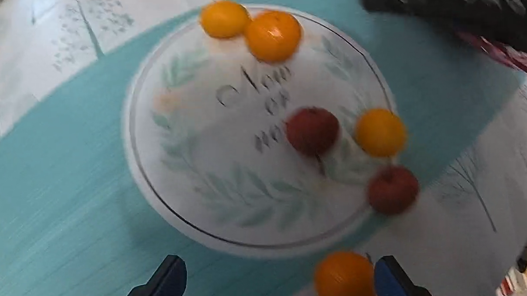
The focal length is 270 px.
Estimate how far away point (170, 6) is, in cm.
18.5
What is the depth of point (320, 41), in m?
0.197
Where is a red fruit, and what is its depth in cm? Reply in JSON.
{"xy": [313, 132], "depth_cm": 15.0}
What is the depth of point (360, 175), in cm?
17.9
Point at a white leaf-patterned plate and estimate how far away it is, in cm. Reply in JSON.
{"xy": [190, 171], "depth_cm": 16.2}
